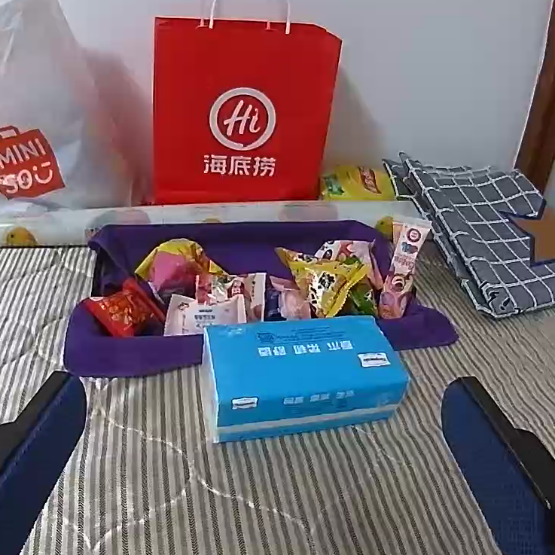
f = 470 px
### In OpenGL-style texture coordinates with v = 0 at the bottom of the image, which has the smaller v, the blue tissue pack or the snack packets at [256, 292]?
the blue tissue pack

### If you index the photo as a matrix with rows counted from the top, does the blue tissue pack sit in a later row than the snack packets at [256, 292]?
yes

